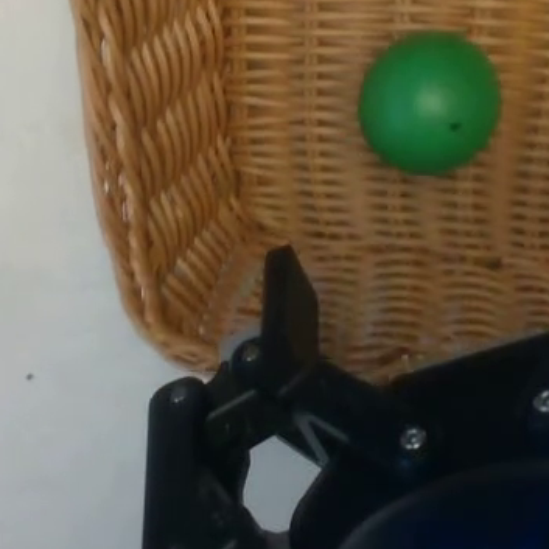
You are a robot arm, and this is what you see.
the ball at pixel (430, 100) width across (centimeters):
4.3
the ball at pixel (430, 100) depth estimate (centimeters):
27.6
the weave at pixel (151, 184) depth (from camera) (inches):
12.0
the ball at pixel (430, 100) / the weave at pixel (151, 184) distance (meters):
0.094
